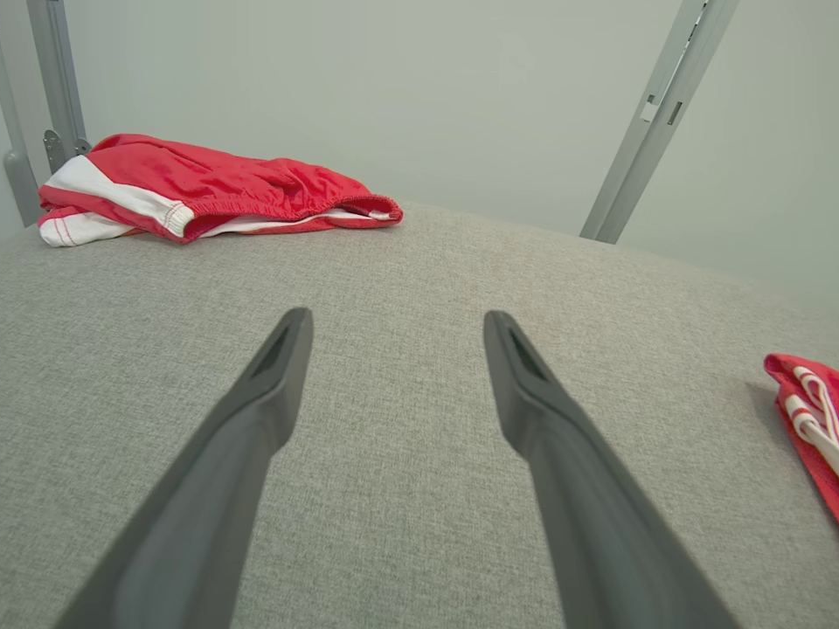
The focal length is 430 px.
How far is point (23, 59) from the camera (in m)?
0.70
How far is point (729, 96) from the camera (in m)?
0.63
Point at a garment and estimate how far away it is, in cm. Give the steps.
Position in the image: (178, 190)
Edge pixels: (39, 192), (358, 182)
Size in pixels = √((358 − 39)² + (192 − 182)²) = 319 px
Real size ≈ 26.9 cm
Depth = focal length × real size ÷ size in pixels = 430 × 26.9 ÷ 319 = 36.3 cm
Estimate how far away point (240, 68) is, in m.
0.71
